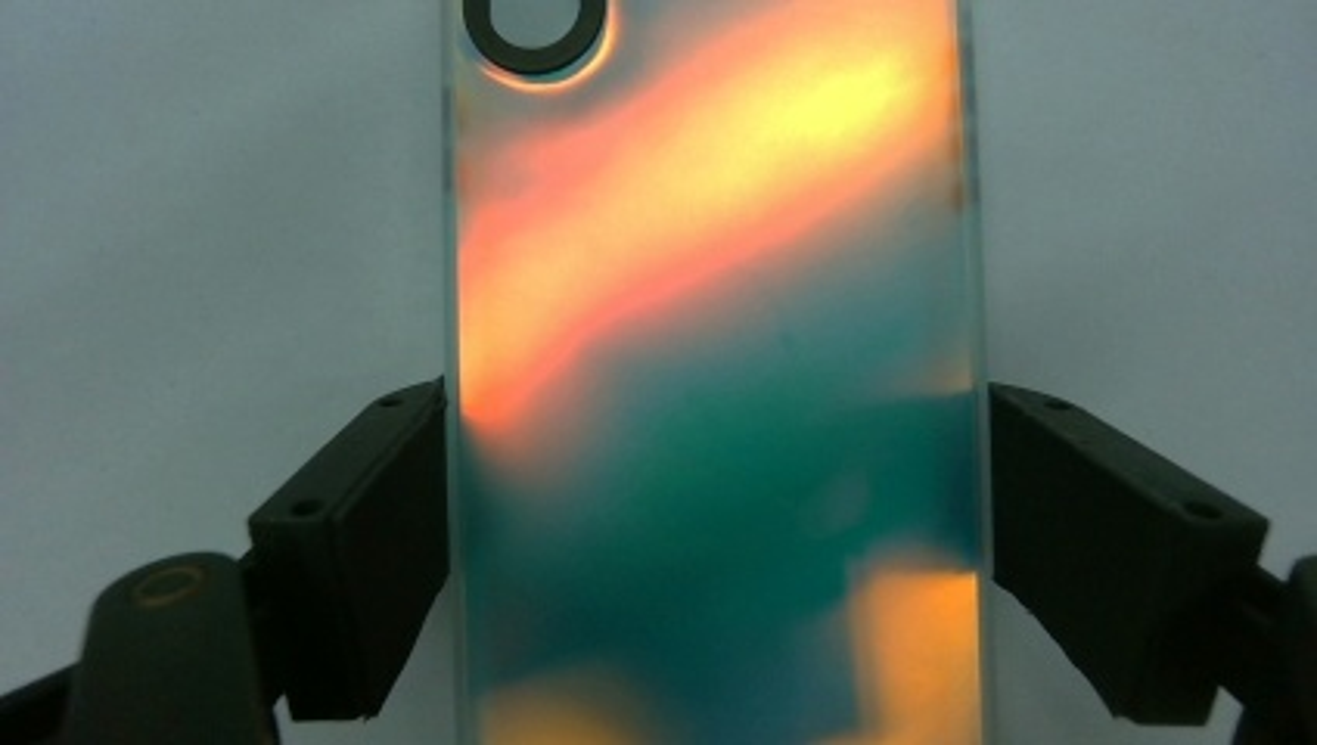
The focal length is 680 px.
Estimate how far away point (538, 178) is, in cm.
8.4
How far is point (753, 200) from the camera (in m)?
0.086
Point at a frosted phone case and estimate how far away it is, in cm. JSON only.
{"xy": [715, 271], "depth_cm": 8.5}
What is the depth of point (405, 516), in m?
0.074
